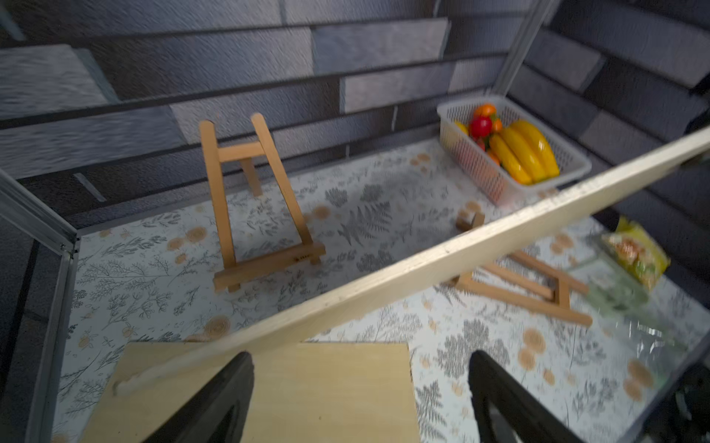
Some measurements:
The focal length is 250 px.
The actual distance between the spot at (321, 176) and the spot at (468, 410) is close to 54.7 cm.
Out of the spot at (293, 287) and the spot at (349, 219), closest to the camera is the spot at (293, 287).
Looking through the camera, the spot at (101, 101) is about 41.0 cm away.
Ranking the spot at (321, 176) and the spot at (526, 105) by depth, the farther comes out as the spot at (526, 105).
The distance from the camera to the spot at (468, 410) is 38.1 cm.
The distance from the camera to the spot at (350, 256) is 52.8 cm.
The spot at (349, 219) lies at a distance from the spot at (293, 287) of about 19.4 cm.
